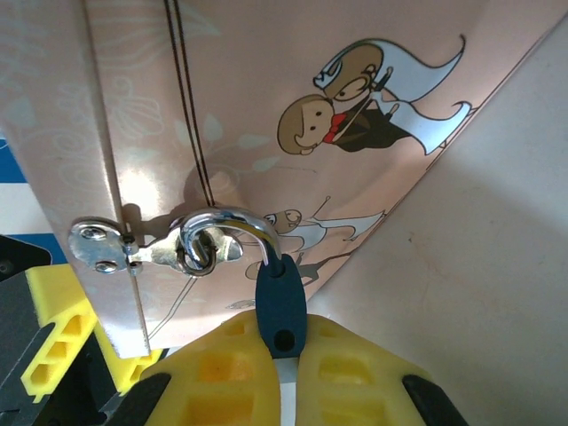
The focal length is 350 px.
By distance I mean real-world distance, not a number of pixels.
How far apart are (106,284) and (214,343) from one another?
45 millimetres

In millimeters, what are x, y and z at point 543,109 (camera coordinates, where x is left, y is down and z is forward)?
(-46, -18, 61)

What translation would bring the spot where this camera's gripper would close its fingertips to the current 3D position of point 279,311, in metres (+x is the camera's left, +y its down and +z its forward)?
(0.002, -0.011, -0.013)

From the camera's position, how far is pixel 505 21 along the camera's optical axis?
0.189 feet

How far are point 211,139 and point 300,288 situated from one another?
0.041 meters

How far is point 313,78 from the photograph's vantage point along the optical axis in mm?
59

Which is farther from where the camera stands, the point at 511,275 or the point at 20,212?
the point at 20,212

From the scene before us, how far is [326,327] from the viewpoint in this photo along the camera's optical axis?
0.084 m

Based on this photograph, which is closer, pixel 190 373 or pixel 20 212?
pixel 190 373

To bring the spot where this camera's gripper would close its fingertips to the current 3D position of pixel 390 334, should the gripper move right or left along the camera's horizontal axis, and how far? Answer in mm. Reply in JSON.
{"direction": "right", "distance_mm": 31}

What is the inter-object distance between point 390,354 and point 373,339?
41mm

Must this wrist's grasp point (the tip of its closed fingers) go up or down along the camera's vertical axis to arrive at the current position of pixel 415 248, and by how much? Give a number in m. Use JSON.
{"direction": "up", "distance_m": 0.024}

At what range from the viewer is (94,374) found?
0.192m

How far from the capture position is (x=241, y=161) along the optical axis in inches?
2.82

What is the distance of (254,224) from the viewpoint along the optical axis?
8.1cm

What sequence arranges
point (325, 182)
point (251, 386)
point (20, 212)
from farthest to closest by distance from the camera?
1. point (20, 212)
2. point (325, 182)
3. point (251, 386)

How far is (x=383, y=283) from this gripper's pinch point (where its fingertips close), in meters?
0.034

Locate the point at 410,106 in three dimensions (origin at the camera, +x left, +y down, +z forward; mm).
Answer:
(-25, -21, 68)

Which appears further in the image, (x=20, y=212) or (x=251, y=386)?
(x=20, y=212)

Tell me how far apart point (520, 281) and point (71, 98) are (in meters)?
0.084

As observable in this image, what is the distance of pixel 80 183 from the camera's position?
2.69 inches

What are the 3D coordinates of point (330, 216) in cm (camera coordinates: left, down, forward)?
(-1.3, 0.1, 9.5)

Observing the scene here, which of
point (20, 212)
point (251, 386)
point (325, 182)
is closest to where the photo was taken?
point (251, 386)

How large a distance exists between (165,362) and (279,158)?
4.7cm

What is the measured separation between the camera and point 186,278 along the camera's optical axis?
4.10 inches

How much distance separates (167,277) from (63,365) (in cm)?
9.8

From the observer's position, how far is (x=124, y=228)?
8.2 cm
